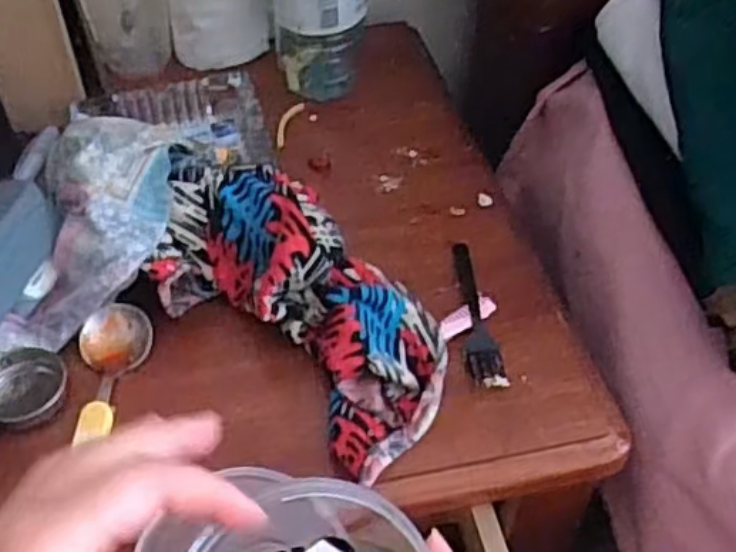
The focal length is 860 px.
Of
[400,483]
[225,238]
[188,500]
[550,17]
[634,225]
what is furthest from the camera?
[550,17]

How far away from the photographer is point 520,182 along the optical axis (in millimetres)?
648

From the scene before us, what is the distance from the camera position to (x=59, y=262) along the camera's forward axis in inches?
17.90

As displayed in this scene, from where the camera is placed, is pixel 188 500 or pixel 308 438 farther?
pixel 308 438

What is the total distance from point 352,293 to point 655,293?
182 mm

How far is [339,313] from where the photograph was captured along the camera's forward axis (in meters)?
0.446

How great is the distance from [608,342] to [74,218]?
323 mm

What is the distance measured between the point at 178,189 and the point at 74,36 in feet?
0.520

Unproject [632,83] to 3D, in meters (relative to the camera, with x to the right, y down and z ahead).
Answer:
(0.163, -0.119, 0.537)

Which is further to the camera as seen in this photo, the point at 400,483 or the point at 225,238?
the point at 225,238

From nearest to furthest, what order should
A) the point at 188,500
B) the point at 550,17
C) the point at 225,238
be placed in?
1. the point at 188,500
2. the point at 225,238
3. the point at 550,17

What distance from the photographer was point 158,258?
0.451 metres

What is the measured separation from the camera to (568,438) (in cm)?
43.4

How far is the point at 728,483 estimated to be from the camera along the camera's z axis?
458 mm

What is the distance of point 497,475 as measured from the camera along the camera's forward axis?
0.428m

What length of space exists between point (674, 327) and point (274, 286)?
22.8 centimetres

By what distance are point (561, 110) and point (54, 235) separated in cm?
34.6

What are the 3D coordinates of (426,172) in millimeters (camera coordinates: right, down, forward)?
(38, -67, 559)

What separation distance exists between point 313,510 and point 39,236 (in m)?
0.204

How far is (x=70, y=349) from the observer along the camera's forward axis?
1.502ft

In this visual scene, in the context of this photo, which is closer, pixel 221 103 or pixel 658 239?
pixel 658 239

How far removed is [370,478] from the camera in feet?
1.327

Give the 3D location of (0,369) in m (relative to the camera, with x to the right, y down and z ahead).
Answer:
(-0.194, 0.049, 0.443)
